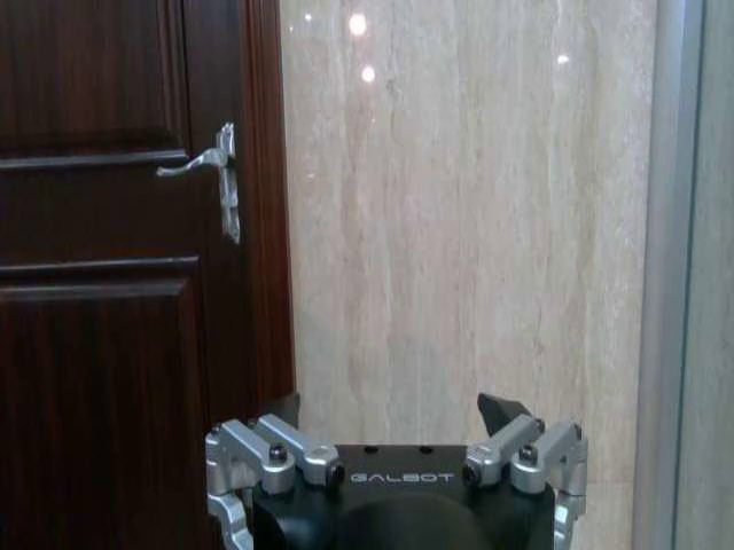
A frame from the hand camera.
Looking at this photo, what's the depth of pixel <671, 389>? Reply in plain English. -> Seen from the camera, pixel <671, 389> lies at a depth of 19.8 inches.
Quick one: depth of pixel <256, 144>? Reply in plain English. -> Measured from the camera, pixel <256, 144> is 19.7 inches away.
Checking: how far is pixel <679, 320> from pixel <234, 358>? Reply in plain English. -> Straight-line distance, pixel <679, 320> to pixel <234, 358>: 26.3 inches.
